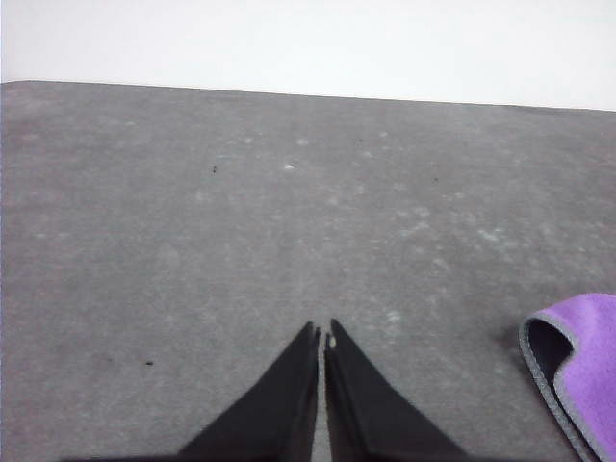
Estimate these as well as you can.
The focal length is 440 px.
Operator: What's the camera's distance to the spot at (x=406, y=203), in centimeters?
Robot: 42.8 centimeters
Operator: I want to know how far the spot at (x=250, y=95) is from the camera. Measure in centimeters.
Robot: 68.4 centimeters
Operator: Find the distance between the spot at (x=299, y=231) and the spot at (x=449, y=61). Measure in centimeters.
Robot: 45.4 centimeters
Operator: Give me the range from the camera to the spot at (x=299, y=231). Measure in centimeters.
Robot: 37.3 centimeters
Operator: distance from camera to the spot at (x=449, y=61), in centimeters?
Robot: 67.6 centimeters
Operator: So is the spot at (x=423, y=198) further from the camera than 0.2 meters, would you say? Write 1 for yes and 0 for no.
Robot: 1
